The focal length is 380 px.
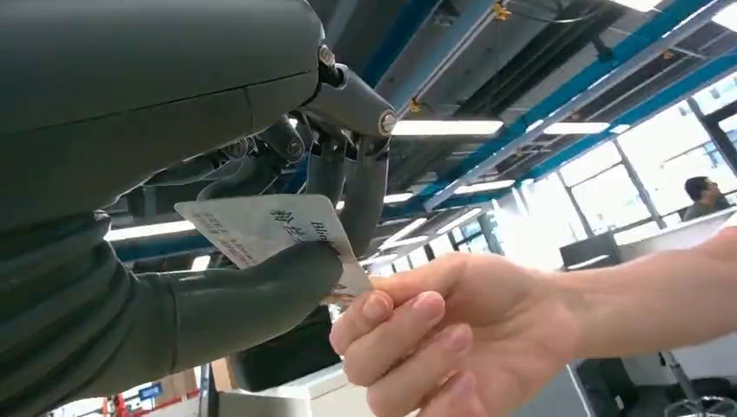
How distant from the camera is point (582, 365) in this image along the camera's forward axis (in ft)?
7.151

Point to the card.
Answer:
[270, 229]
